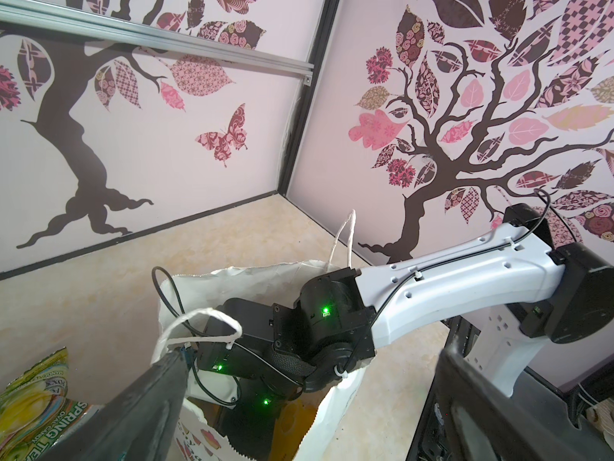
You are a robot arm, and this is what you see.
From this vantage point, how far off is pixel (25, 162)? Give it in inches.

Roughly 17.9 in

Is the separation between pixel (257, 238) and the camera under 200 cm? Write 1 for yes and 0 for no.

1

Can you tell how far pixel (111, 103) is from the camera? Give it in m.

Roughly 0.503 m

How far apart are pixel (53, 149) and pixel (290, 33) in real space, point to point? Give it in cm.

Roughly 61.5 cm

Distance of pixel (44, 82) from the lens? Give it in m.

Roughly 0.418 m

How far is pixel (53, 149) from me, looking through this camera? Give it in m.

Roughly 0.475 m

